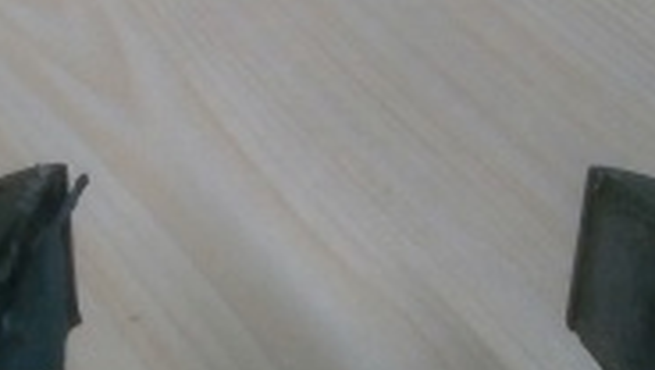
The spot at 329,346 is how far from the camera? 131 mm.
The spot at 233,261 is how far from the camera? 137 mm.
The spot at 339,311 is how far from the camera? 133 mm.
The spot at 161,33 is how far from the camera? 160 mm.
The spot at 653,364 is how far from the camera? 88 mm.
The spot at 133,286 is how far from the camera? 135 mm.
